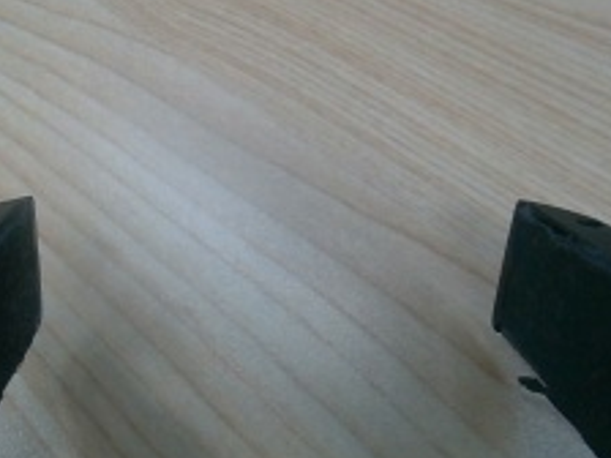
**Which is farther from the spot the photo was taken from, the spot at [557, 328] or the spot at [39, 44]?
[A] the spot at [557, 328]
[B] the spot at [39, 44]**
B

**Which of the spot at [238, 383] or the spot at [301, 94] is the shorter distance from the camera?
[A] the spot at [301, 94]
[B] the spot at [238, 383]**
B

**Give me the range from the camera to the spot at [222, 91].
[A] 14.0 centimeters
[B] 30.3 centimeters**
A

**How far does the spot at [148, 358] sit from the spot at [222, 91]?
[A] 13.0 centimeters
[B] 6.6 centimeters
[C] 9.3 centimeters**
B

